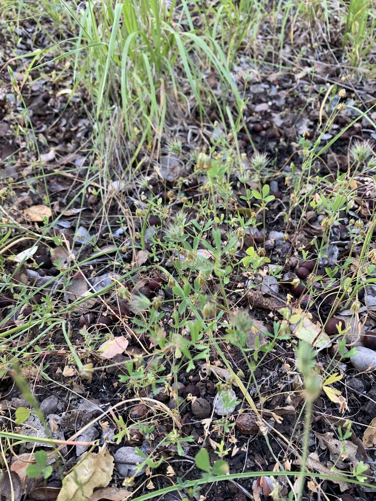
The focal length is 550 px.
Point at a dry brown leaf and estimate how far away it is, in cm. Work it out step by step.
Pixel: (324, 471)
Edge pixels: (298, 458), (349, 487)
Size in pixels = sqrt((349 - 298)^2 + (487 - 458)^2) = 59 px
Physical size ≈ 4.9 cm
Distance = focal length * physical size / size in pixels = 550 * 4.9 / 59 = 45.7 cm
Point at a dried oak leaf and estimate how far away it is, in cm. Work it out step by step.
Pixel: (113, 347)
Edge pixels: (100, 354), (128, 340)
Size in pixels = sqrt((128 - 100)^2 + (354 - 340)^2) = 31 px
Physical size ≈ 3.0 cm
Distance = focal length * physical size / size in pixels = 550 * 3.0 / 31 = 53.2 cm
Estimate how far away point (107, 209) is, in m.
0.69
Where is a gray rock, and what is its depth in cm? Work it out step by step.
Pixel: (128, 462)
Edge pixels: (119, 449), (137, 476)
Size in pixels = sqrt((137 - 119)^2 + (476 - 449)^2) = 32 px
Physical size ≈ 2.8 cm
Distance = focal length * physical size / size in pixels = 550 * 2.8 / 32 = 48.1 cm
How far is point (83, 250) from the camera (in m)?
0.66
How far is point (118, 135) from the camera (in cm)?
72.6
